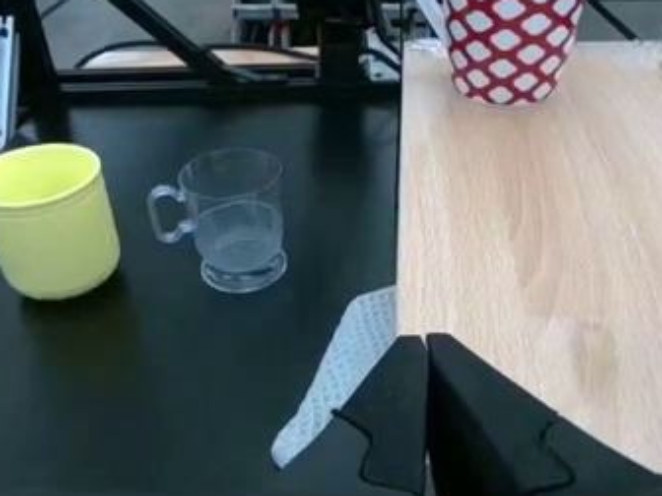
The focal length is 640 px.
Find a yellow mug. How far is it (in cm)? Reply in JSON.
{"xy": [46, 219], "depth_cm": 42.1}
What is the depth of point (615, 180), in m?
0.31
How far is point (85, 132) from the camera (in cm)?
69.9
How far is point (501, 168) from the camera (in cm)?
32.4
